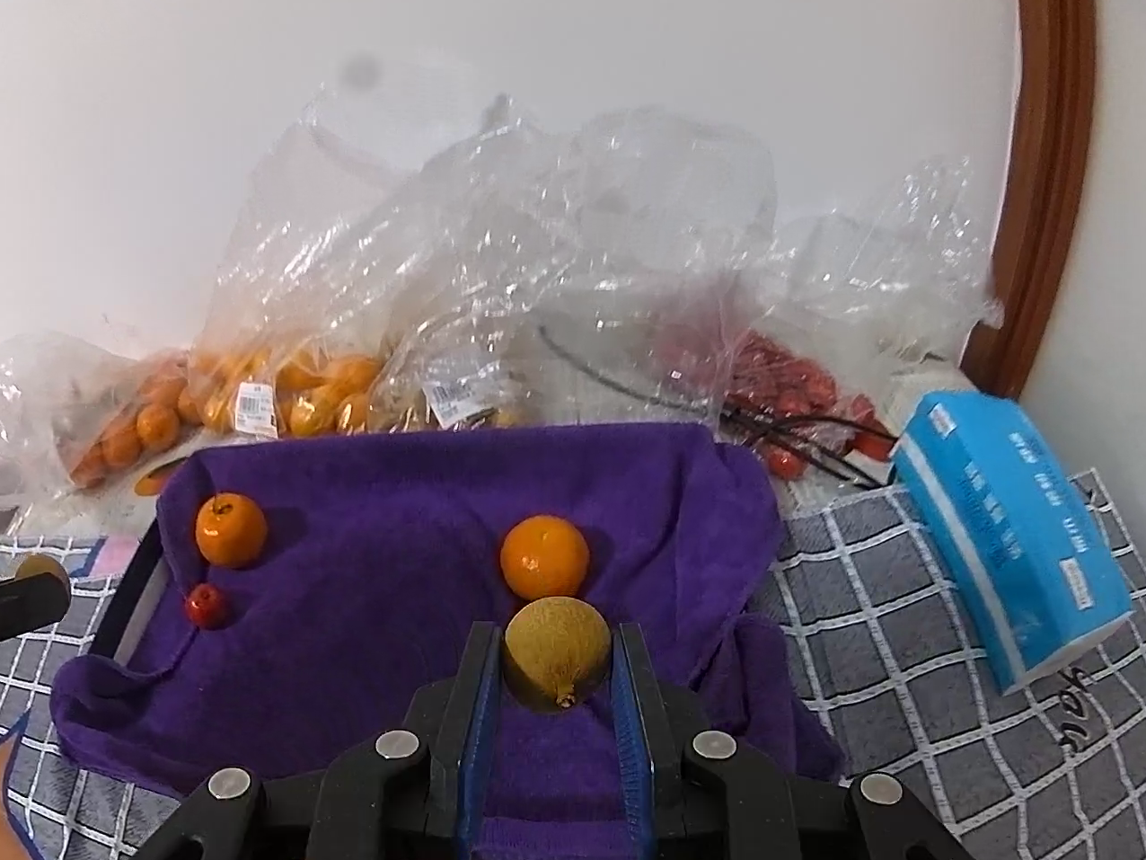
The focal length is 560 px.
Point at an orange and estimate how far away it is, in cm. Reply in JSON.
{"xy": [543, 555], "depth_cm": 24.4}
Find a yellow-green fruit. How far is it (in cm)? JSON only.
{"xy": [557, 661], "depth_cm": 10.8}
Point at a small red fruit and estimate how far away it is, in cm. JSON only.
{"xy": [207, 605], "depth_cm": 24.5}
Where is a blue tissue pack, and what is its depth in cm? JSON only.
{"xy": [1013, 536], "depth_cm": 18.7}
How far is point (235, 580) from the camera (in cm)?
27.5
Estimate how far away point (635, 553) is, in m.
0.269
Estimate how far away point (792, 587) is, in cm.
25.6
